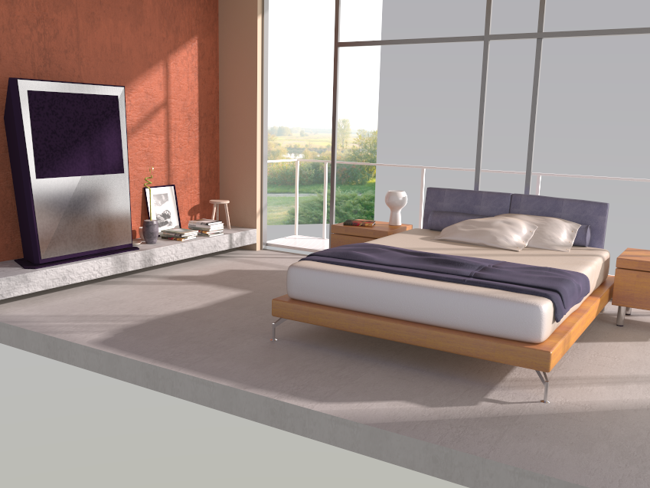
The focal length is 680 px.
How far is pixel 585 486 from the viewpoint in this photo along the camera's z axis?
3.00 metres

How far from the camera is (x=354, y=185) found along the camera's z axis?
2675 centimetres

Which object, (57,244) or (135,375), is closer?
(135,375)

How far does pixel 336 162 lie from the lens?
854 cm

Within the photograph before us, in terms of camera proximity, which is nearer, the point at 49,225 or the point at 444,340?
the point at 444,340

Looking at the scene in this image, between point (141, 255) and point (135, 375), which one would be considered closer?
point (135, 375)

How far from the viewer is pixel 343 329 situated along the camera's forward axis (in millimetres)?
4568

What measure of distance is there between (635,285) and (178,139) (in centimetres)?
502

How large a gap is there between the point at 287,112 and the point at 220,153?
57.1 feet

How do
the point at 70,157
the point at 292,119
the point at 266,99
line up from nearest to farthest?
1. the point at 70,157
2. the point at 266,99
3. the point at 292,119

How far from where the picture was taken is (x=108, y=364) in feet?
15.1

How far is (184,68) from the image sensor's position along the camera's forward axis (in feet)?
25.4

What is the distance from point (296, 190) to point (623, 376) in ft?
17.5

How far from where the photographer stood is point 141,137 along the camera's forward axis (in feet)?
23.9

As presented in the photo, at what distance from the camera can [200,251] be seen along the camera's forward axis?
24.4 feet

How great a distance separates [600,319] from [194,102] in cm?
499

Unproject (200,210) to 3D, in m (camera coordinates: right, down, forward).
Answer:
(-1.51, -0.41, 8.21)

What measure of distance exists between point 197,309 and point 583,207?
344 centimetres

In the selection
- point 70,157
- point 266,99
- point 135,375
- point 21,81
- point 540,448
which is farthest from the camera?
point 266,99

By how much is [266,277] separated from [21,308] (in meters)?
2.32

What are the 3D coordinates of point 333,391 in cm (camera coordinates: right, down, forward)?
(5, 87, 399)

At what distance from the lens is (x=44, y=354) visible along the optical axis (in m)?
4.95

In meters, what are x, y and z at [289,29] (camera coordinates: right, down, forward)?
(-1.28, -7.81, 24.88)
